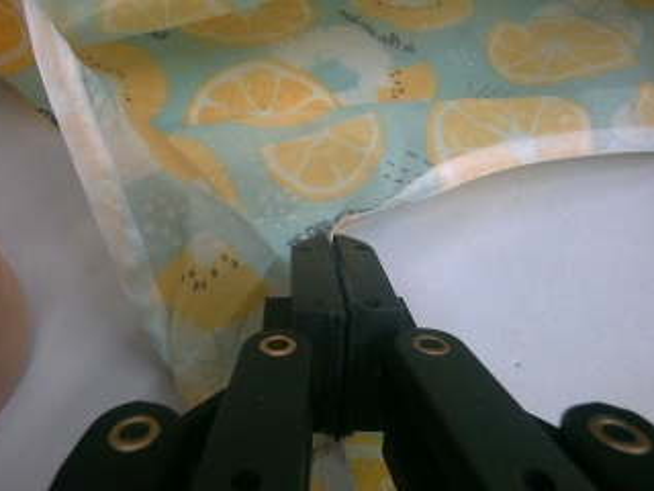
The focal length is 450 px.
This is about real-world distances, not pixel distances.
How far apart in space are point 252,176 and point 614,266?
108 millimetres

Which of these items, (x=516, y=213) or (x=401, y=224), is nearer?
(x=401, y=224)

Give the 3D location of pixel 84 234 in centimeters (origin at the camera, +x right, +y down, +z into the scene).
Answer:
(-6.4, -0.3, 11.2)

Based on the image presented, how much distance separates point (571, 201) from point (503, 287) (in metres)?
0.042

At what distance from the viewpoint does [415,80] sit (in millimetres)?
150

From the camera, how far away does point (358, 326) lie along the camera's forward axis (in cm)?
7.6

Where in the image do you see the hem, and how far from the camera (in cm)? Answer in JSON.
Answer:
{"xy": [336, 228], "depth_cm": 10.5}

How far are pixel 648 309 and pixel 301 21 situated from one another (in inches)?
5.55

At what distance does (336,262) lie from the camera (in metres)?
0.092

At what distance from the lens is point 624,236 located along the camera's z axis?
14.2 cm

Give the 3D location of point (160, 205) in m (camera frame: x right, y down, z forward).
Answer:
(-0.035, -0.008, 0.091)

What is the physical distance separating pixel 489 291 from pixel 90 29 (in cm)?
13.7

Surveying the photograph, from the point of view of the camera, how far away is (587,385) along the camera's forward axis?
11.7 cm

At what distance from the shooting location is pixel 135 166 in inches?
3.62

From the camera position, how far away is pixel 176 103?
12.0cm

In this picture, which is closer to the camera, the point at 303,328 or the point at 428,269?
the point at 303,328

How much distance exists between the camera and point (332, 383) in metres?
0.078

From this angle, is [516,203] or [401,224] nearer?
[401,224]
